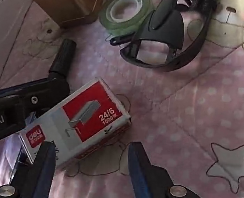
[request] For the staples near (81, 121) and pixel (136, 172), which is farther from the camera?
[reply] staples near (81, 121)
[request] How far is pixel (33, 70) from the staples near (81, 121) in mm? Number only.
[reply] 103
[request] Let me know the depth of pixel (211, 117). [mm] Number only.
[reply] 126
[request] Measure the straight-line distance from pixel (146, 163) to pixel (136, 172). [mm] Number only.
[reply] 6
